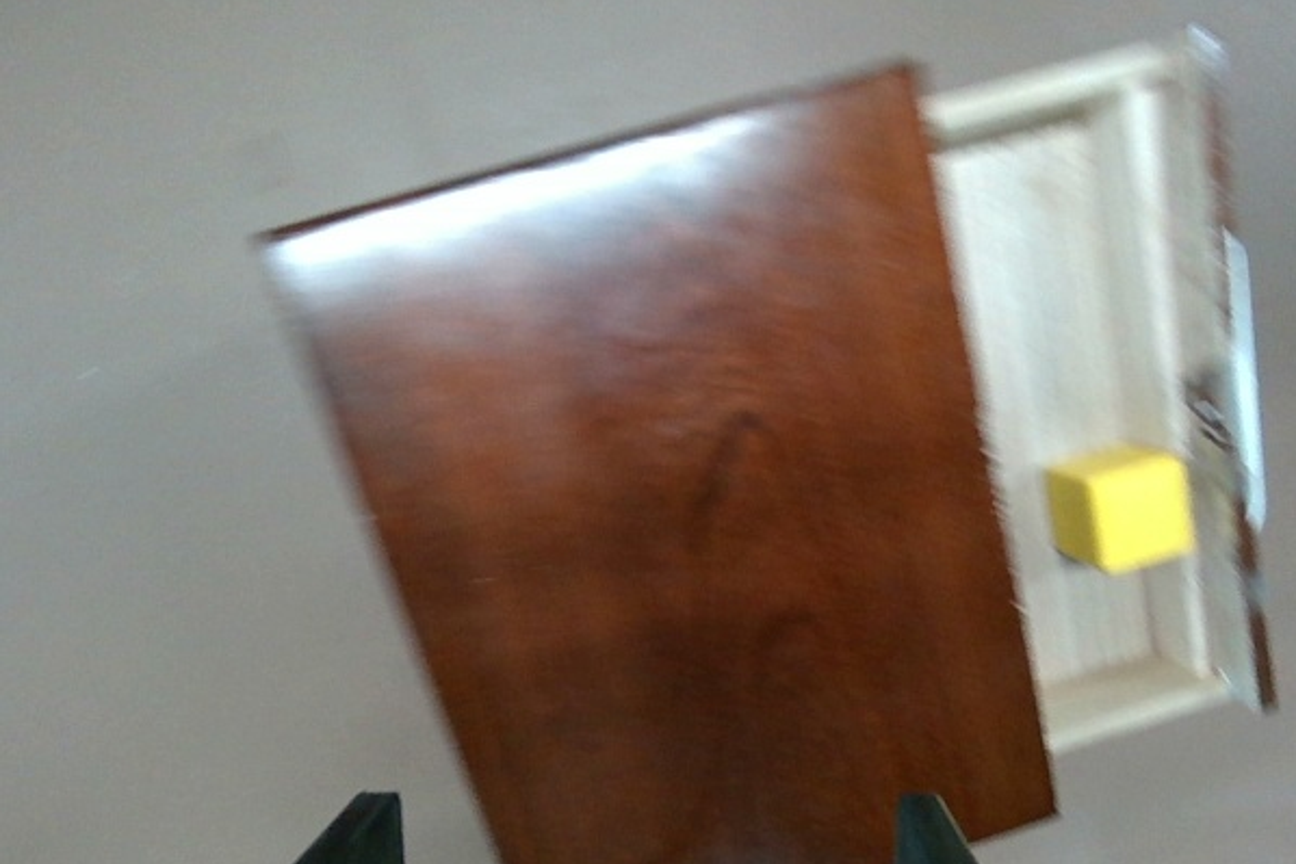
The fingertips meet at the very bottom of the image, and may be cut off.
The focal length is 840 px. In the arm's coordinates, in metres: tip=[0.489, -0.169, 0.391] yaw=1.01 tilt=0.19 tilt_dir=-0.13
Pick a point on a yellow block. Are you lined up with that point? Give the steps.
Yellow block: pixel (1119, 501)
Spot straight below the gripper: (637, 544)
Gap right in the picture ≈ 0.238 m
Gap up in the picture ≈ -0.005 m (measured parallel to the ground, though from here the point appears above the landing spot)
Picture right, in the arm's axes = (cos(yaw), sin(yaw)) = (cos(1.01), sin(1.01)) = (0.532, 0.847)
Picture up, in the arm's axes = (-sin(yaw), cos(yaw)) = (-0.847, 0.532)
Move = gap right × picture right + gap up × picture up = 0.238 × (0.532, 0.847) + (-0.005) × (-0.847, 0.532) = (0.131, 0.199) m
Target = tip + move = (0.489, -0.169) + (0.131, 0.199) = (0.620, 0.030) m
Length of the move = √(0.131² + 0.199²) = 0.238 m
Lined up (within 0.02 m)? 0.238 ≥ 0.02, so no
